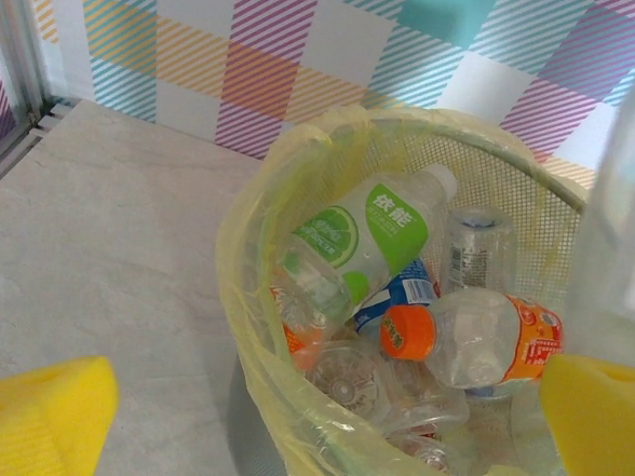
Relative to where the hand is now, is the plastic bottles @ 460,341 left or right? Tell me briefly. Right, that's it.
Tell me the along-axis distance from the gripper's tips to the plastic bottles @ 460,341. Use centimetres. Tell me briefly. Roughly 12.0 centimeters.
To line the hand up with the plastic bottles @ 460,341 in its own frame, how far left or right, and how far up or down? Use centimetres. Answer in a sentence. Go 7.8 centimeters right and 9.9 centimeters down.
